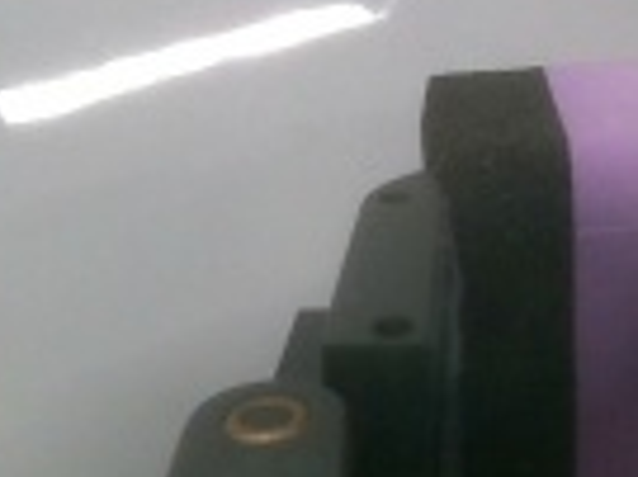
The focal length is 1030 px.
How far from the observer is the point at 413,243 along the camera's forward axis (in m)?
0.094

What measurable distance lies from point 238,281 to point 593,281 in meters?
0.115

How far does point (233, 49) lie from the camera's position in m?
0.211

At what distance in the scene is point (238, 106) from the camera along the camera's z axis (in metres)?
0.208

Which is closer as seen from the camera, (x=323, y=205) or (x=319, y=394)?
(x=319, y=394)

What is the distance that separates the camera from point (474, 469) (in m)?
0.098

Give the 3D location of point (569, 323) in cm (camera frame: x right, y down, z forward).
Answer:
(2.4, 0.8, 9.5)

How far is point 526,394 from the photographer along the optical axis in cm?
9.7

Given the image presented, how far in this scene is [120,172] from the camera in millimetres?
199

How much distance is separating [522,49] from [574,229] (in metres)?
0.149

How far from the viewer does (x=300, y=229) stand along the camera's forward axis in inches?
8.19

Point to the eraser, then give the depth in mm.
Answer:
(583, 408), 98 mm

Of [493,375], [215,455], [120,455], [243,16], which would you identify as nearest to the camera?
[215,455]

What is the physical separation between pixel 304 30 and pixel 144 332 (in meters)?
0.070

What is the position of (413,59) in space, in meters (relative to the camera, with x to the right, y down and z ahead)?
(0.021, -0.039, 0.224)

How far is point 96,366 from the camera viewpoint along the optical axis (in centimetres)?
19.2

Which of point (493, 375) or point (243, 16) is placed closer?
point (493, 375)

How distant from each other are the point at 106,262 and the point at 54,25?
45 mm
